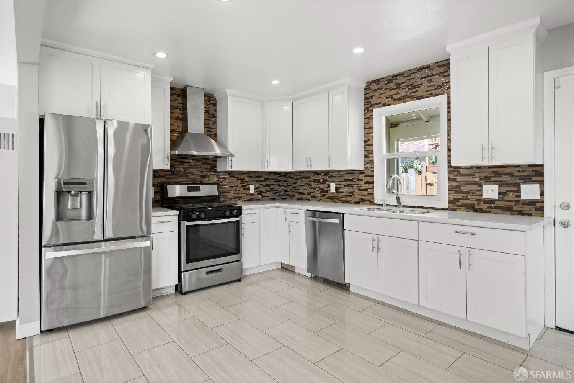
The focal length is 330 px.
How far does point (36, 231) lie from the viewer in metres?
2.58

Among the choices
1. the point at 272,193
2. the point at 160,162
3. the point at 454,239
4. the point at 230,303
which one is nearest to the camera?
the point at 454,239

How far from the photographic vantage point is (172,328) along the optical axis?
105 inches

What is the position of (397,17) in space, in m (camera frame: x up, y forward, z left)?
(1.29, 2.44, -0.82)

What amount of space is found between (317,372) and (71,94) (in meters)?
2.99

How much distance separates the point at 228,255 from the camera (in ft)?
12.5

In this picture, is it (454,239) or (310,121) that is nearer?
(454,239)

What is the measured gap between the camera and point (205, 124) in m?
4.45

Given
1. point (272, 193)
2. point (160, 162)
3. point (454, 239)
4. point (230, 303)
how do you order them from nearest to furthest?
1. point (454, 239)
2. point (230, 303)
3. point (160, 162)
4. point (272, 193)

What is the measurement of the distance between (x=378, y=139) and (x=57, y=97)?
128 inches

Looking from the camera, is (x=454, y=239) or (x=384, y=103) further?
(x=384, y=103)

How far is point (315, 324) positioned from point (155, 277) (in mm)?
1707

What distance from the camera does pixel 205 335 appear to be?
2.55 m

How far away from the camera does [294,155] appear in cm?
464

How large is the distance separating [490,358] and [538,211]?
4.24 ft

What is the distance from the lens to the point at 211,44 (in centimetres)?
289

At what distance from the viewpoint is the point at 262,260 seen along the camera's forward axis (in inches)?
166

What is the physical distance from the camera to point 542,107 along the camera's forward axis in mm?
2631

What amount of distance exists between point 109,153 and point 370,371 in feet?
8.69

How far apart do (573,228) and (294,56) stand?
2.77 meters

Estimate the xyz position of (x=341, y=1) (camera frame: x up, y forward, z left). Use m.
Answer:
(1.29, 2.21, -0.37)

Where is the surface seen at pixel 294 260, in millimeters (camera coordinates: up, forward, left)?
(-876, 4141, -99)

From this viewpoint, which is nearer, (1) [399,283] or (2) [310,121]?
(1) [399,283]
